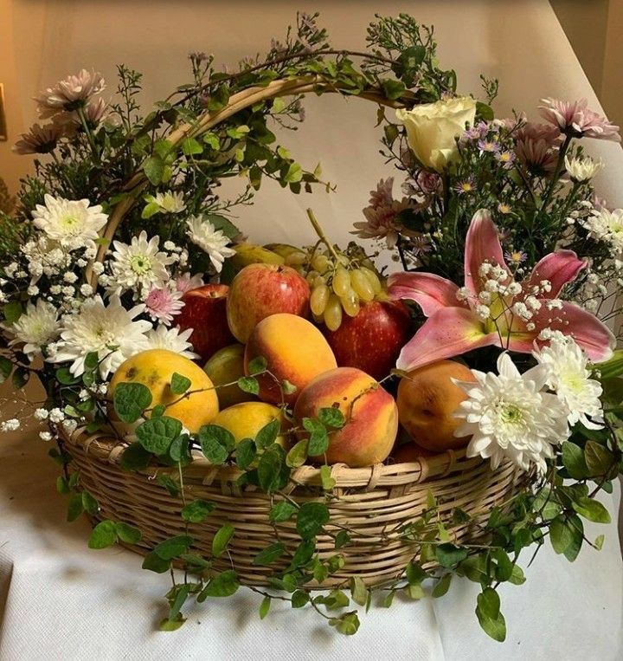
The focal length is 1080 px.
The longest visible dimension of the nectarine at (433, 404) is 2.7 inches.
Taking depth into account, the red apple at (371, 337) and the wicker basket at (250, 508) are 7.3 inches apart.
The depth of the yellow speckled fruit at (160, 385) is 32.2 inches.
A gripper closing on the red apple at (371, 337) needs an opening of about 2.8 inches.
